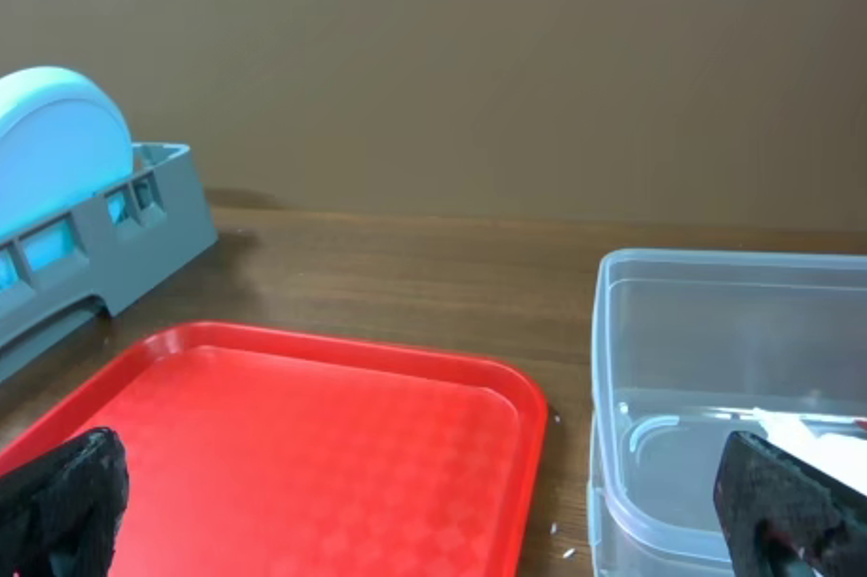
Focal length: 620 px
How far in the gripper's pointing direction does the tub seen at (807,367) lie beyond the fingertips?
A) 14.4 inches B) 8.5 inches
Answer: B) 8.5 inches
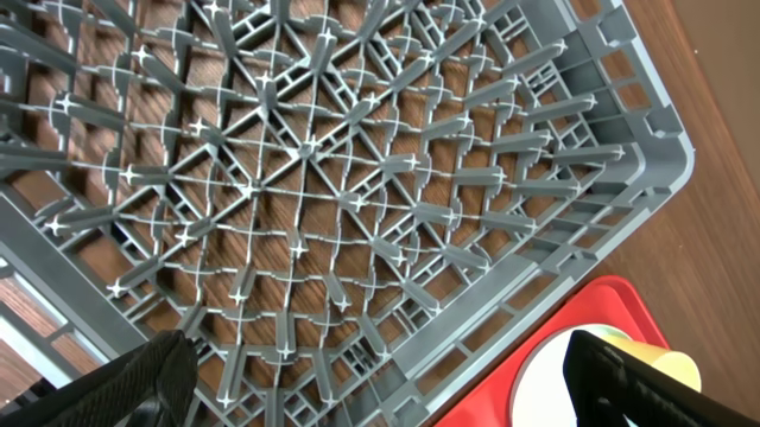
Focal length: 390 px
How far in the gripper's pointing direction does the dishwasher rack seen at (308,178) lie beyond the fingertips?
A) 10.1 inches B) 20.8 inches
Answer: A) 10.1 inches
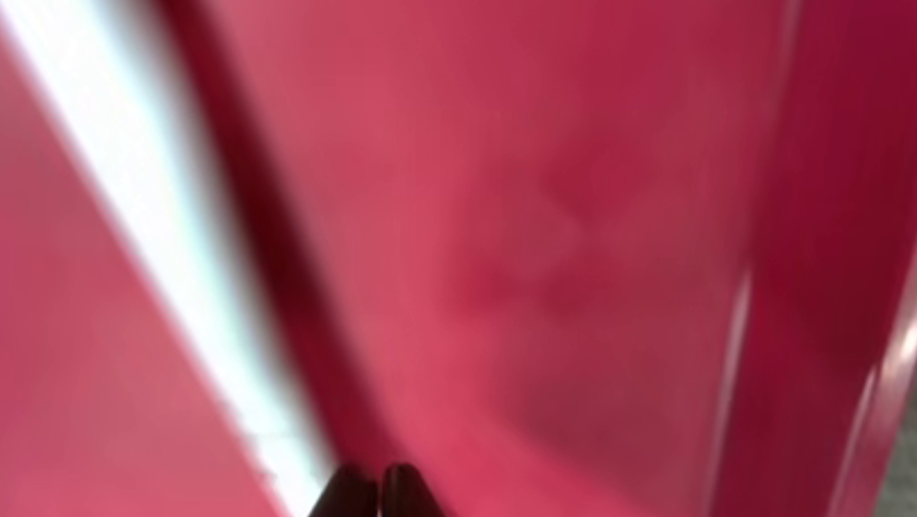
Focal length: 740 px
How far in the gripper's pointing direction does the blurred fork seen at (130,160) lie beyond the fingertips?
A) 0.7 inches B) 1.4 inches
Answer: B) 1.4 inches
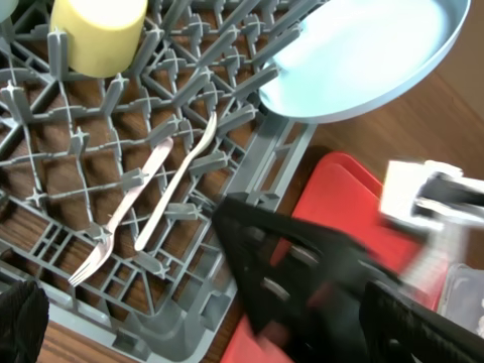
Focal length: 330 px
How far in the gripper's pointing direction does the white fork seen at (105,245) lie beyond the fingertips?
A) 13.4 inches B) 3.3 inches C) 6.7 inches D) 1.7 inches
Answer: C) 6.7 inches
